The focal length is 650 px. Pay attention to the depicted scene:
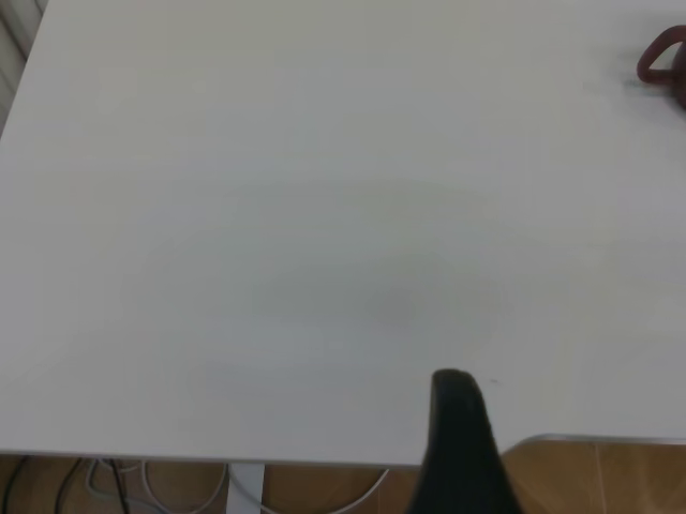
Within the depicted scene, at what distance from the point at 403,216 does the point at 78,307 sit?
252 millimetres

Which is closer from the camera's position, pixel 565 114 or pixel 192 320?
pixel 192 320

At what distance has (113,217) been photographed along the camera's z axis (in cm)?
51.7

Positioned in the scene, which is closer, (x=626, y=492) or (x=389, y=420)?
(x=389, y=420)

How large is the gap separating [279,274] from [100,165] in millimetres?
180

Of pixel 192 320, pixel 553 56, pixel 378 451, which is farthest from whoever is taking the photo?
pixel 553 56

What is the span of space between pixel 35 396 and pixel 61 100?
0.858 ft

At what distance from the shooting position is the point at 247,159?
21.34 inches

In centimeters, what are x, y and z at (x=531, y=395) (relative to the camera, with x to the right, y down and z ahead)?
(12.3, 9.0, 45.1)

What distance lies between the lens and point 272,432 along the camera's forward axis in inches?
17.42

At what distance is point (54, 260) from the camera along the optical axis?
0.501 metres

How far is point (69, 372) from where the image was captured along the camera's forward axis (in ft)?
1.515

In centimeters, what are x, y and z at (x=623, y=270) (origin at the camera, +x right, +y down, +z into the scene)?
(20.4, 0.4, 49.5)

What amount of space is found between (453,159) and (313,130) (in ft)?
0.395

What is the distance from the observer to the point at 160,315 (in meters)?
0.480

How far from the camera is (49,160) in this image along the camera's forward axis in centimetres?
54.2

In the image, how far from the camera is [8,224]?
1.689 ft

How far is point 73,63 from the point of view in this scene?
0.587 meters

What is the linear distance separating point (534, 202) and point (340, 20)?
25.1 cm

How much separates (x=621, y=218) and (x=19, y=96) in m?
0.511

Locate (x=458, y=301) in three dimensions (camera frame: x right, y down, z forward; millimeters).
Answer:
(80, 27, 484)

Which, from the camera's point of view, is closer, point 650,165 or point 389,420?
point 389,420

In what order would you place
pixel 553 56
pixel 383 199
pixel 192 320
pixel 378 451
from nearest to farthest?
pixel 378 451, pixel 192 320, pixel 383 199, pixel 553 56
